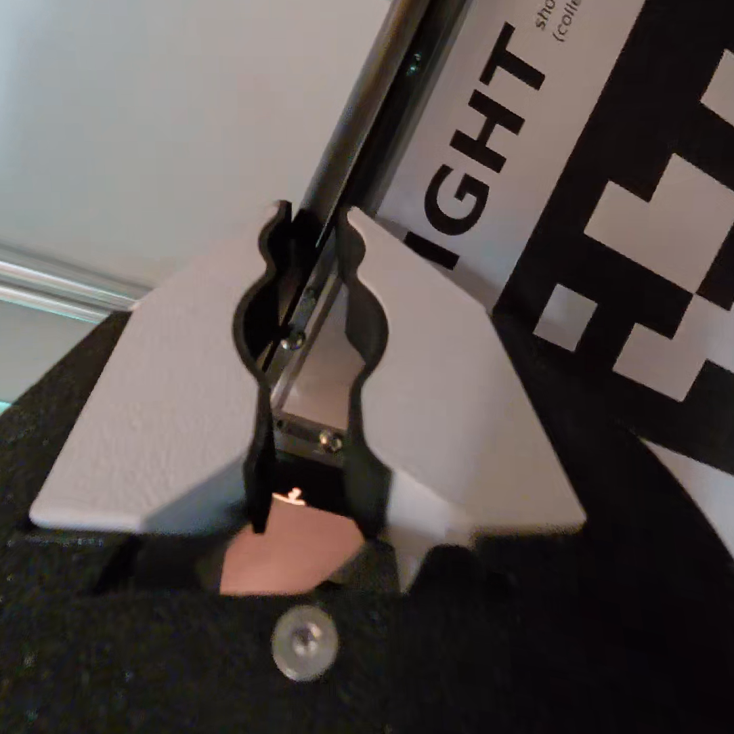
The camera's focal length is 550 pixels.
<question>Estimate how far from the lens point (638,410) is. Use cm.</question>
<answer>19.8</answer>
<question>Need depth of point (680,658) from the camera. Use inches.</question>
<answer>2.4</answer>
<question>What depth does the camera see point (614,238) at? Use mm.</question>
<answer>174</answer>
